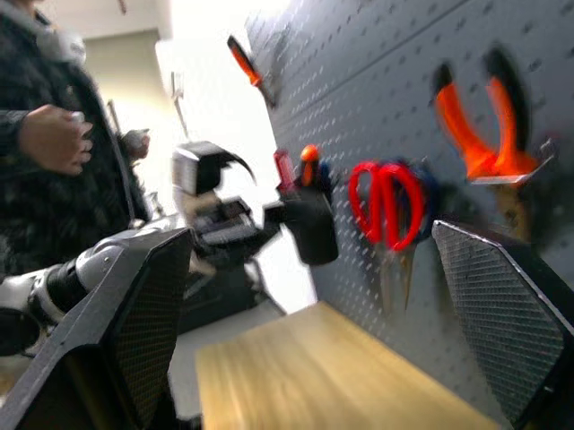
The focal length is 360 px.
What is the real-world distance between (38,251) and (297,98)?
0.745 metres

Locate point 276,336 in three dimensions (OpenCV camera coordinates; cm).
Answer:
(-1.1, 23.5, 67.9)

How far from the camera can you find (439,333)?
40.6 centimetres

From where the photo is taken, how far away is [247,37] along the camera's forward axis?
0.731m

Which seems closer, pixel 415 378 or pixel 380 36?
pixel 380 36

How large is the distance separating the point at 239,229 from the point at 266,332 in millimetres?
474

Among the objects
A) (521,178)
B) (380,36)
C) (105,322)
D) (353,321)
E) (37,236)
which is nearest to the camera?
(105,322)

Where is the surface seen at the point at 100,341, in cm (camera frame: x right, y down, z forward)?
(-3.0, 2.1, 5.8)

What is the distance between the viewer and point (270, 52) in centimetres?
64.5

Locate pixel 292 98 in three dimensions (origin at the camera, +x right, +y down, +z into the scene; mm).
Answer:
(18, -202, 619)

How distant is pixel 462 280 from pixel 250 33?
2.414 ft

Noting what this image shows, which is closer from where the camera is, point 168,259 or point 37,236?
point 168,259

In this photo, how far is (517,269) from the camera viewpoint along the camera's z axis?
0.068 meters

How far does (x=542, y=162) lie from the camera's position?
0.240 m

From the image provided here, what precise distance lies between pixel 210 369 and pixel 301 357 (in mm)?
172

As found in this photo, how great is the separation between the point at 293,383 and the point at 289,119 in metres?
0.451

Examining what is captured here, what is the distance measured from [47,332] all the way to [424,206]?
16.56 inches

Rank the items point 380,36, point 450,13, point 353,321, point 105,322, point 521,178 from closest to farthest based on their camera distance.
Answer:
point 105,322 < point 521,178 < point 450,13 < point 380,36 < point 353,321

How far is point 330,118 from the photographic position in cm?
51.1

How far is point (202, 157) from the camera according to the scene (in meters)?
0.282

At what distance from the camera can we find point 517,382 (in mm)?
70

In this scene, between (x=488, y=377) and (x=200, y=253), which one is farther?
(x=200, y=253)

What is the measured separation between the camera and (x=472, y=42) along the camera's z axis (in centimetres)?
26.7
